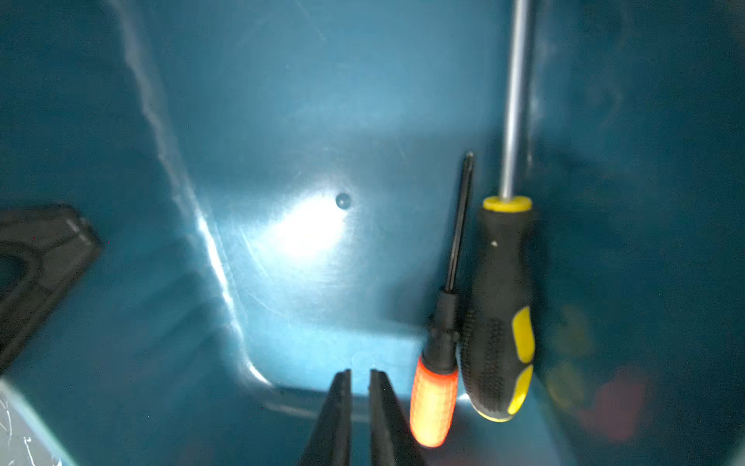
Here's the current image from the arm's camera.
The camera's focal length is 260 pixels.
Give me the side offset to the yellow-and-black screwdriver at (499, 323), measured from the fingertips. A rough figure will do. Tell me briefly.
For the yellow-and-black screwdriver at (499, 323): 5 cm right.
Give me the side offset to the orange-handled screwdriver at (433, 402), measured from the fingertips. A rough figure will do. Tell me briefly.
For the orange-handled screwdriver at (433, 402): 3 cm right.
If the gripper moves 2.6 cm in the direction it points, is it still short of the orange-handled screwdriver at (433, 402), or not?
nope
Should the gripper go up or down in the onboard camera view so it's aimed squarely at the yellow-and-black screwdriver at (499, 323)? Tell me briefly.
Move the hand up.
